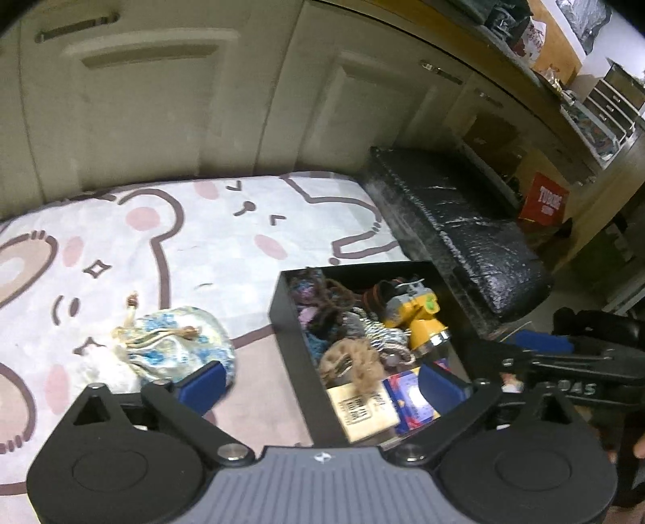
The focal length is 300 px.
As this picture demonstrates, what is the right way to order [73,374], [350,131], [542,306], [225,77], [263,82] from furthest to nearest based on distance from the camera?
[542,306], [350,131], [263,82], [225,77], [73,374]

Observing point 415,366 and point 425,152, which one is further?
point 425,152

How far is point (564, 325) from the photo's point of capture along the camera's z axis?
2.551ft

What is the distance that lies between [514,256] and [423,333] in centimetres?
25.2

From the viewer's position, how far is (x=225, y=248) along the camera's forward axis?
34.8 cm

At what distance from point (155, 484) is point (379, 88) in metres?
0.517

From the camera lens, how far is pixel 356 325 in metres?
0.283

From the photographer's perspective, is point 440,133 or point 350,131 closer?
point 350,131

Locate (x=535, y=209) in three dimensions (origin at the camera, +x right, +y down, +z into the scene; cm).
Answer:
(45.6, -17.8, 50.4)

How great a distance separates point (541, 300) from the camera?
407mm

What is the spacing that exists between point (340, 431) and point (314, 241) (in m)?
0.266

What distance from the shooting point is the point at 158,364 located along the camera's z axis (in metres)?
0.212

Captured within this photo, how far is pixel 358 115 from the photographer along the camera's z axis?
42.7cm

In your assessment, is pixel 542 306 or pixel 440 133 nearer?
pixel 440 133

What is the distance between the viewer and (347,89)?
376 mm

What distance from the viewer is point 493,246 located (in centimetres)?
40.9

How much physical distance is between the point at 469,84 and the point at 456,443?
613 millimetres

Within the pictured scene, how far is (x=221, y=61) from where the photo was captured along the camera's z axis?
271mm

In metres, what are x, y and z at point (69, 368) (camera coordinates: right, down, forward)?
(-0.240, 0.072, 0.205)

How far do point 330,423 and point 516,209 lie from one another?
52.6 cm

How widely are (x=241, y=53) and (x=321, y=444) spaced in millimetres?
436

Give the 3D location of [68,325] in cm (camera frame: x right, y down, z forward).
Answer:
(-25.9, 3.4, 22.5)

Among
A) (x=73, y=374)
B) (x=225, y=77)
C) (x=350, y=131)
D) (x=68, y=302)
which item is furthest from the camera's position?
(x=350, y=131)
